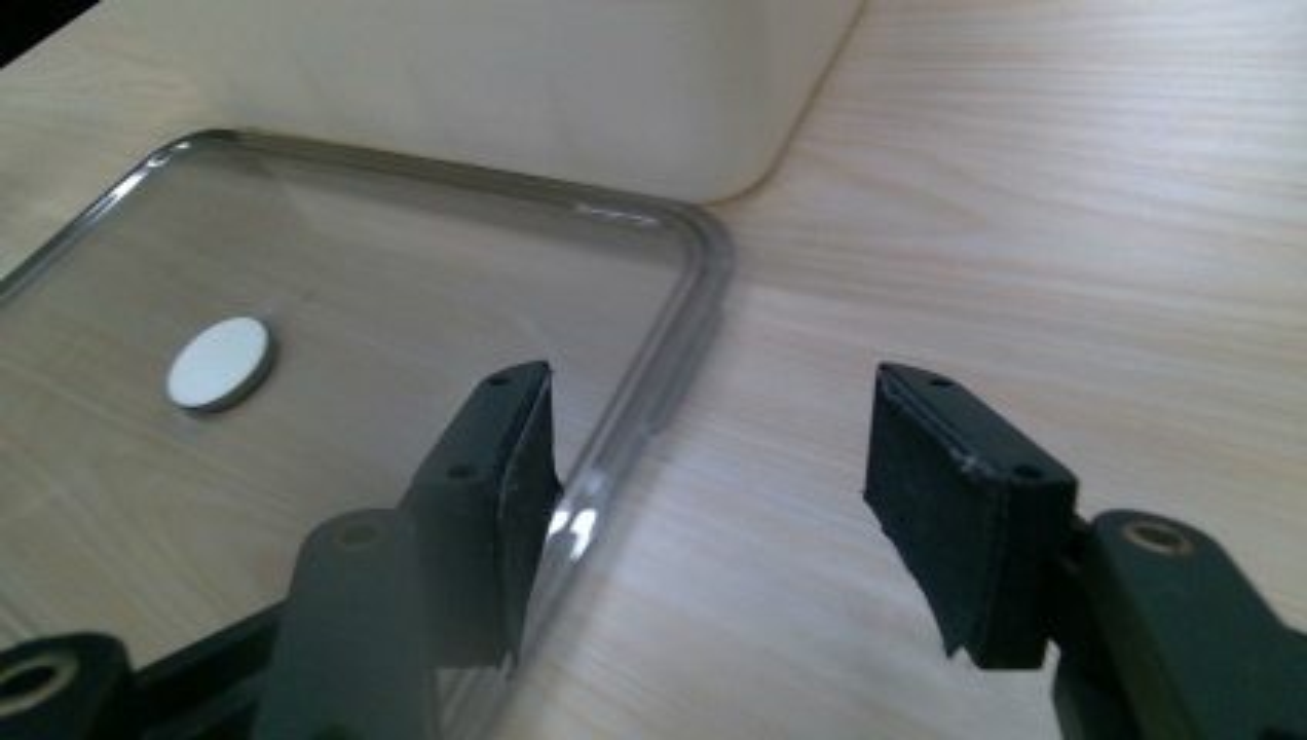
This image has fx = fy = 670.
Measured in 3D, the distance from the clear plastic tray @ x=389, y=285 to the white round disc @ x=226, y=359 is 2.2 in.
